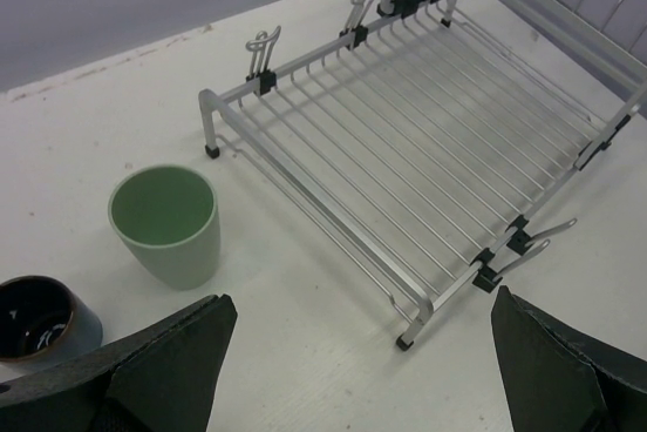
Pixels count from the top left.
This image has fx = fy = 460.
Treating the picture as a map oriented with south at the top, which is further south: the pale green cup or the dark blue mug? The pale green cup
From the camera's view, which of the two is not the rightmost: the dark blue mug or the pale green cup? The dark blue mug
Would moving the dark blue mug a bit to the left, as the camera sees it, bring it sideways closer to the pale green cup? No
